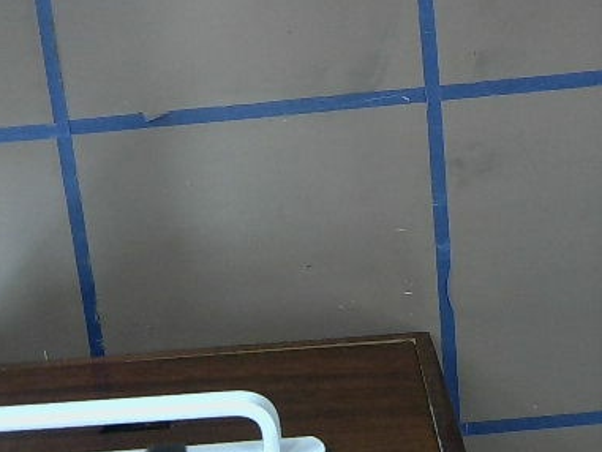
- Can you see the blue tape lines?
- Yes
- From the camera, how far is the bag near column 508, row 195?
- I can't find the bag in this picture.
